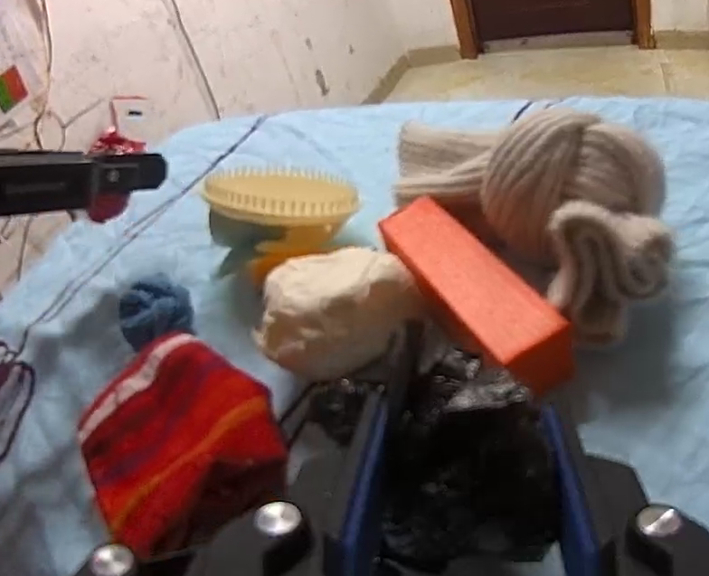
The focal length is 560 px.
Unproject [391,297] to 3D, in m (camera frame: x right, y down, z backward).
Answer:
(0.011, 0.003, -0.172)

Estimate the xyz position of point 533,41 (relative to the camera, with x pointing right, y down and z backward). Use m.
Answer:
(0.781, -1.145, -2.292)

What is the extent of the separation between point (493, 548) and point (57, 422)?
213 mm

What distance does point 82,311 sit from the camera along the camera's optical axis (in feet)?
0.96

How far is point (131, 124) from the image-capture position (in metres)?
1.20

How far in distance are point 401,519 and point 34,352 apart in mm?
266

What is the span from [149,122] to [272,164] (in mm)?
1062

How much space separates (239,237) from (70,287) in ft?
0.45

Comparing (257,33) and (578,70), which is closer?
(257,33)

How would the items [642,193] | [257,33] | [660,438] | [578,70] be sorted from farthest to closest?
[578,70], [257,33], [642,193], [660,438]

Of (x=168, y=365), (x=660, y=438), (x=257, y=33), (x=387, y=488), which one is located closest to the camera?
(x=387, y=488)

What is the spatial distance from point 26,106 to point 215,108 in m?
0.60

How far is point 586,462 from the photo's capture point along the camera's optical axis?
0.09m

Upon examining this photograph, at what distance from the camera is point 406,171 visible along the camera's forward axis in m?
0.26

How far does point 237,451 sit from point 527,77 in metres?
2.25

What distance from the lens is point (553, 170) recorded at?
16.6 centimetres

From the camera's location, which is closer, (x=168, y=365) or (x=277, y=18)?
(x=168, y=365)

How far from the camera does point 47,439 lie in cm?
22.1

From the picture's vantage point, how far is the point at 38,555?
171mm

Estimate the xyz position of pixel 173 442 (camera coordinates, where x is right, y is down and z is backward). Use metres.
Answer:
(-0.056, 0.046, -0.158)

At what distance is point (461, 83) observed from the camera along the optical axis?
221.8cm

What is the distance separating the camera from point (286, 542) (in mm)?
77
